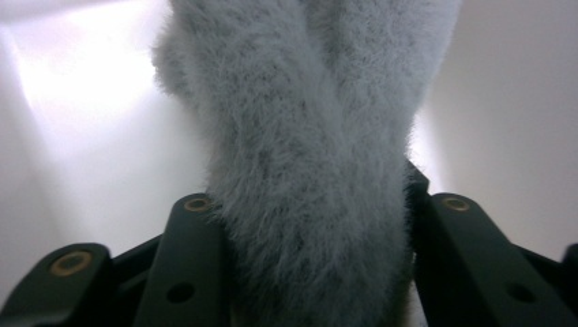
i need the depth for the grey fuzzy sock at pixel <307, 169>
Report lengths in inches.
2.6 inches

